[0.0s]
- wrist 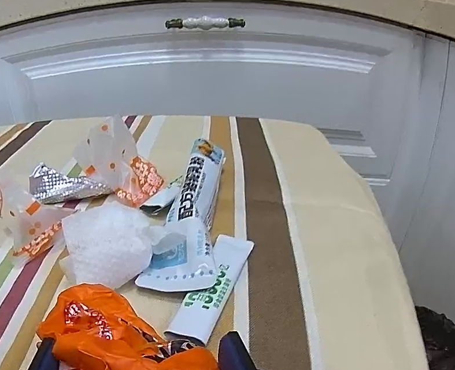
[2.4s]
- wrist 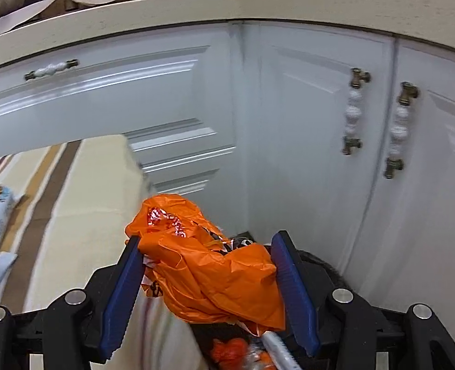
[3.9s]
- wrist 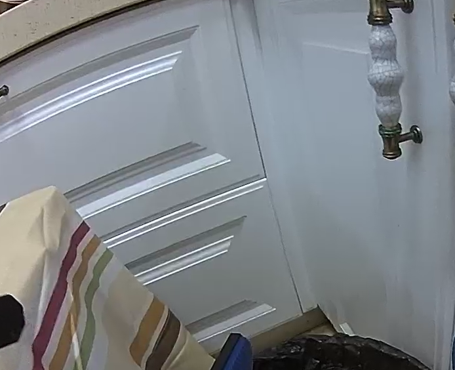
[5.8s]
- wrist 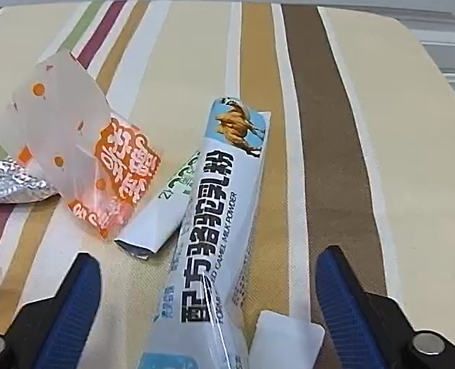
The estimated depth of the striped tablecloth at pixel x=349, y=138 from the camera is 20.9 cm.
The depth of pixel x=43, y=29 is 29.8 cm.
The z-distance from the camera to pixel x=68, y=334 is 9.1 cm.
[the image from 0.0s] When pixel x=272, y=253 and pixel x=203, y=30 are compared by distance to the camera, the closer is pixel x=272, y=253.
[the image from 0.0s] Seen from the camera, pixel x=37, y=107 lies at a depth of 53.9 cm.
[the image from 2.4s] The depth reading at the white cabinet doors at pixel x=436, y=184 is 25.9 cm.
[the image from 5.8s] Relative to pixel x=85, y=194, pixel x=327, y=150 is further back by 4.2 cm.
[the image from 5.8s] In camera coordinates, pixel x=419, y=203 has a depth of 17.9 cm.
